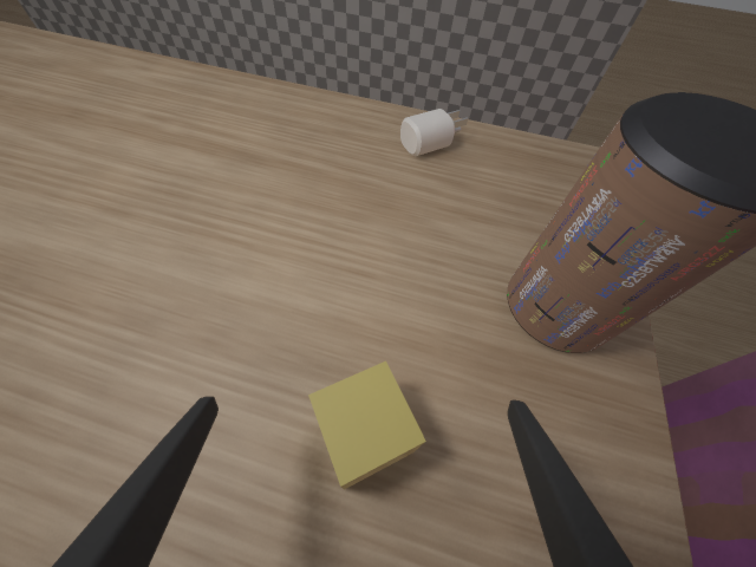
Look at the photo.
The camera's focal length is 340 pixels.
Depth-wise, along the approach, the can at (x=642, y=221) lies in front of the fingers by four centimetres.
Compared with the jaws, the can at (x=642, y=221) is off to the right.
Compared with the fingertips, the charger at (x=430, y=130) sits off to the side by four centimetres right.
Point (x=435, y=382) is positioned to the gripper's right.
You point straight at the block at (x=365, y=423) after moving zero centimetres right and three centimetres down.
